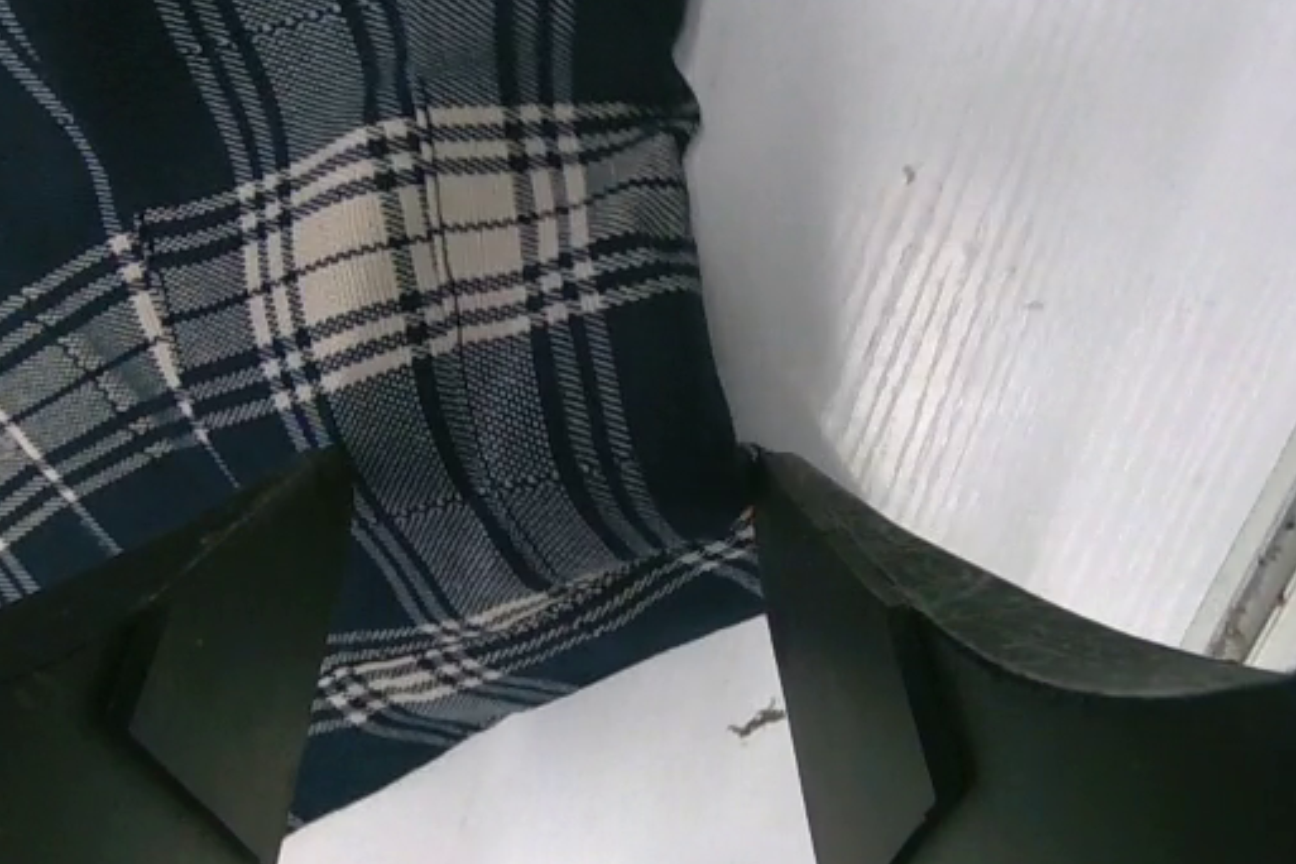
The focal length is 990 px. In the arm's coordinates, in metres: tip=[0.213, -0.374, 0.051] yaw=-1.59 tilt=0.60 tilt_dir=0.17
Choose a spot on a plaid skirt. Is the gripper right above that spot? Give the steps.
Plaid skirt: pixel (279, 120)
Spot straight below the gripper: (564, 428)
Offset right in the image ≈ -0.044 m
Offset up in the image ≈ 0.050 m
Image right, in the arm's axes = (cos(yaw), sin(yaw)) = (cos(-1.59), sin(-1.59)) = (-0.019, -1.000)
Image up, in the arm's axes = (-sin(yaw), cos(yaw)) = (1.000, -0.019)
Move = offset right × image right + offset up × image up = -0.044 × (-0.019, -1.000) + 0.050 × (1.000, -0.019) = (0.051, 0.043) m
Goal = tip + move = (0.213, -0.374) + (0.051, 0.043) = (0.264, -0.331) m
Distance to move = √(0.051² + 0.043²) = 0.067 m
Lined up (within 0.02 m)? 0.067 ≥ 0.02, so no
